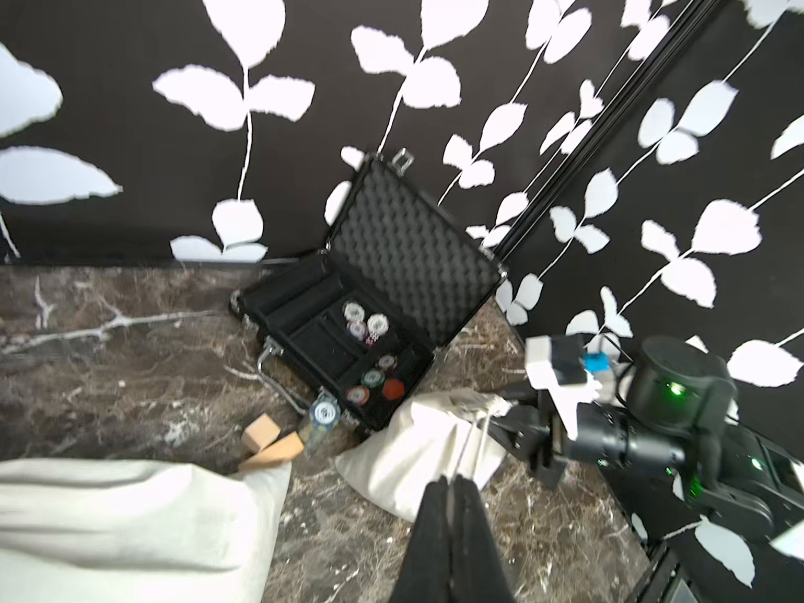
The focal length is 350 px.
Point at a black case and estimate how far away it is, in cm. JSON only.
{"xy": [399, 260], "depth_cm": 64.5}
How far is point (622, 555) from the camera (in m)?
0.67
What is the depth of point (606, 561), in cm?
63.5
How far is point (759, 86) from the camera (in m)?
0.62
